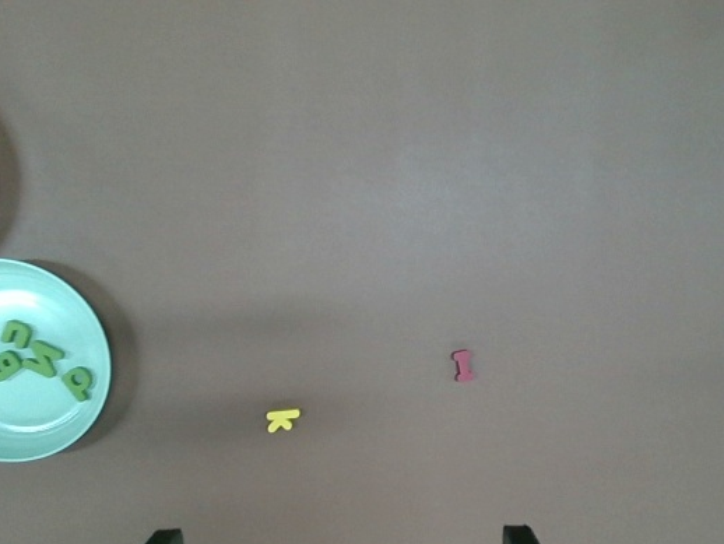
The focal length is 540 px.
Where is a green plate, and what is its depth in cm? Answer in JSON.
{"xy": [18, 343], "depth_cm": 52.9}
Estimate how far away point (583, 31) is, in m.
0.522
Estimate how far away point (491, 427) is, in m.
0.580
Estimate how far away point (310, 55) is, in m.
0.511
